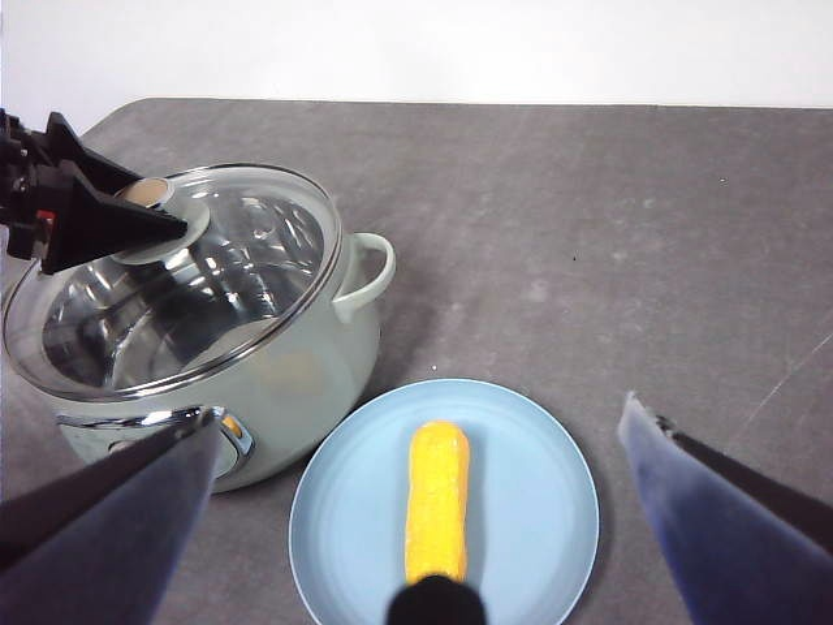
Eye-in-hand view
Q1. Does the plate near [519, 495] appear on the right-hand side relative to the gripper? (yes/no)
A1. Yes

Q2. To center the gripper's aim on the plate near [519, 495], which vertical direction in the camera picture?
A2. down

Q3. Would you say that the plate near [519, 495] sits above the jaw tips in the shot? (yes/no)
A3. No

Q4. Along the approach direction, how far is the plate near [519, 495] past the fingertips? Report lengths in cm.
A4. 21.0

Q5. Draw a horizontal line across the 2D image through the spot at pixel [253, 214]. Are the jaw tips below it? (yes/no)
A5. Yes

